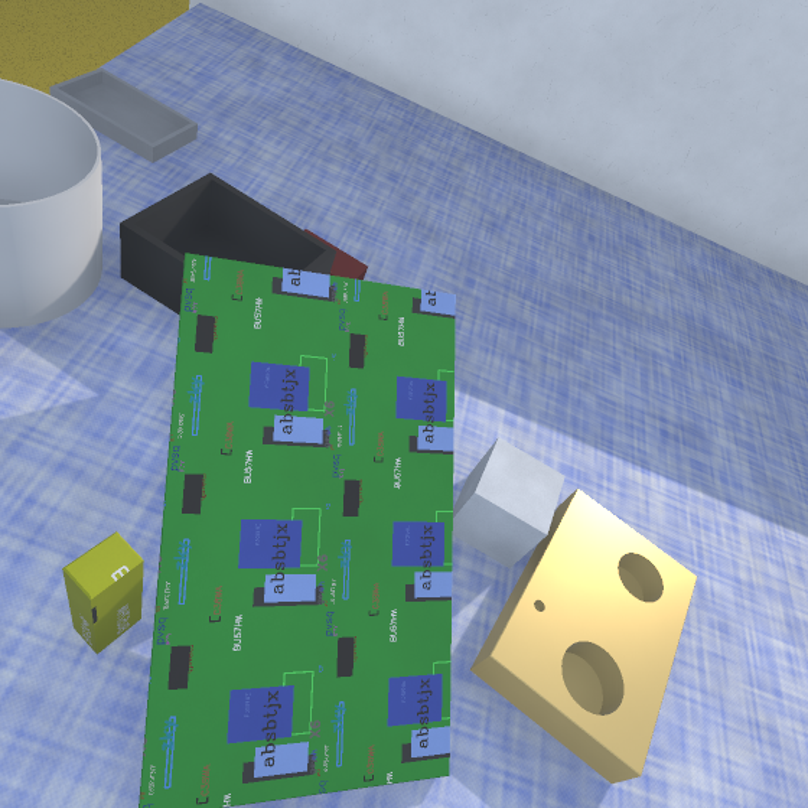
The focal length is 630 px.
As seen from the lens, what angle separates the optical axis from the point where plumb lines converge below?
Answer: approx. 43°
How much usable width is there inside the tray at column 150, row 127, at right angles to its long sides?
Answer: approx. 0.048 m
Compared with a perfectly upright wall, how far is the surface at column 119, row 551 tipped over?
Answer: approx. 90°
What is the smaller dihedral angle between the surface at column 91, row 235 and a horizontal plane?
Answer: approx. 89°
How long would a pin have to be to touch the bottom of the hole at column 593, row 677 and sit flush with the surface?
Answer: approx. 0.020 m
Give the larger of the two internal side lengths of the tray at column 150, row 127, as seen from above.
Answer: approx. 0.086 m
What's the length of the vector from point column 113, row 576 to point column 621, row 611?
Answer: approx. 0.264 m
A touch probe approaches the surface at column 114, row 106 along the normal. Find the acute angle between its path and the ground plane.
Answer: approx. 90°
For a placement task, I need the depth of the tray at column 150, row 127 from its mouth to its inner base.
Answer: approx. 0.010 m
